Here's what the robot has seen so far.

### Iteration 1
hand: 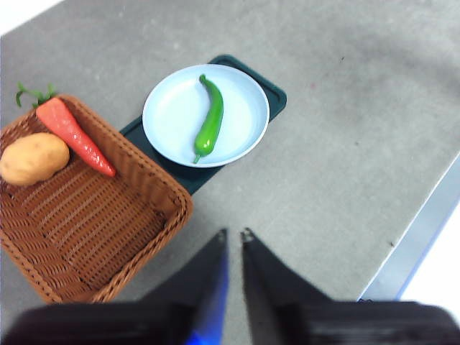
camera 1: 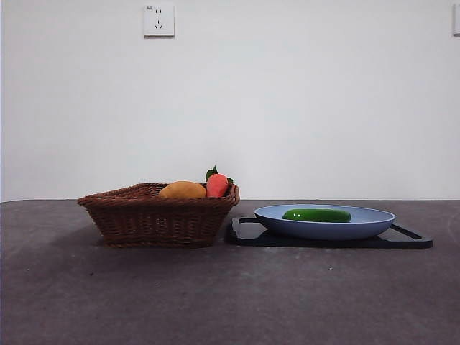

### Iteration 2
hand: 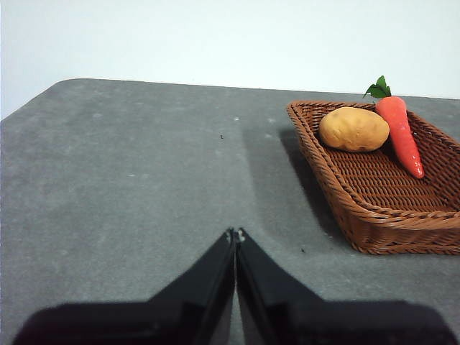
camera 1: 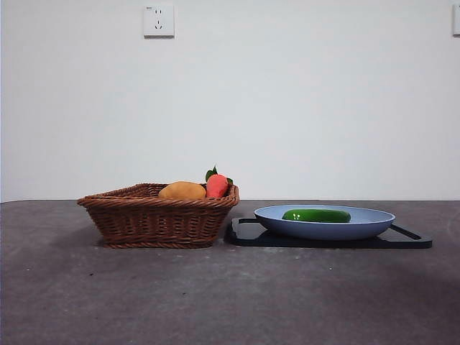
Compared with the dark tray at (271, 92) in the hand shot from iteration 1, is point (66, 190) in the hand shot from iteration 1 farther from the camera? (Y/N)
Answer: N.
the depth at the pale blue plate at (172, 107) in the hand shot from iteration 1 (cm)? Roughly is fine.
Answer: 55
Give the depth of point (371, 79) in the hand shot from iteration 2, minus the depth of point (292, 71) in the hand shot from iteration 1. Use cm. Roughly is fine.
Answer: 18
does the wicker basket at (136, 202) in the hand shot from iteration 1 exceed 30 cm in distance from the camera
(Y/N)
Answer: Y.
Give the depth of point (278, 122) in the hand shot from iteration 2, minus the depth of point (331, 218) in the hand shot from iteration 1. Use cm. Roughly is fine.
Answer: 12
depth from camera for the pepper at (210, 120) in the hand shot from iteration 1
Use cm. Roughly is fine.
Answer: 52
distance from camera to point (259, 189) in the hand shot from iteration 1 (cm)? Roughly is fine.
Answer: 49
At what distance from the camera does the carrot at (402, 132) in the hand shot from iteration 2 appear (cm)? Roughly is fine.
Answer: 44
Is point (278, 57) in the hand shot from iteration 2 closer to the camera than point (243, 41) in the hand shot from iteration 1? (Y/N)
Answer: N.
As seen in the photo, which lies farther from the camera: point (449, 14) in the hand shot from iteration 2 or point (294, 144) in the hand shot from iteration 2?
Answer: point (449, 14) in the hand shot from iteration 2
